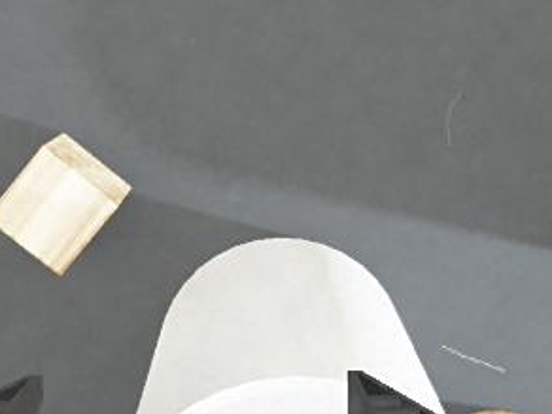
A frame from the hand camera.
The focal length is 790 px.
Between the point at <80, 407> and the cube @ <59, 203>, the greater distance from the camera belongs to the point at <80, 407>.
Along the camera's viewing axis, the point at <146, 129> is 259 mm out.
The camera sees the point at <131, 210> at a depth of 265 mm.
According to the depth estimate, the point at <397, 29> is 253 mm from the camera.
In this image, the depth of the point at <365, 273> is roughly 266 mm.
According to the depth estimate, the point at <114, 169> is 261 mm from the camera.
